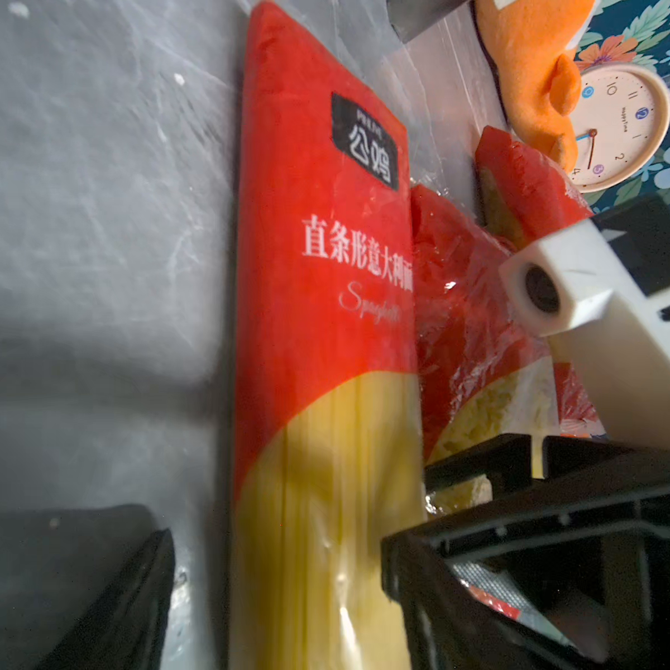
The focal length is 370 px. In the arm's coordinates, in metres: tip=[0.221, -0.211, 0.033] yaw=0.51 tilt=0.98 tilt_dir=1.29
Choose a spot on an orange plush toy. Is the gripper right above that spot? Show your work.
Orange plush toy: pixel (531, 31)
Spot straight below the gripper: (266, 548)
Gap right in the image ≈ 0.266 m
Gap up in the image ≈ 0.324 m
Image right, in the arm's axes = (cos(yaw), sin(yaw)) = (cos(0.51), sin(0.51)) = (0.873, 0.488)
Image up, in the arm's axes = (-sin(yaw), cos(yaw)) = (-0.488, 0.873)
Move = gap right × image right + gap up × image up = 0.266 × (0.873, 0.488) + 0.324 × (-0.488, 0.873) = (0.074, 0.413) m
Target = tip + move = (0.221, -0.211) + (0.074, 0.413) = (0.295, 0.202) m
Length of the move = √(0.074² + 0.413²) = 0.420 m
Lined up (within 0.02 m)? 0.420 ≥ 0.02, so no
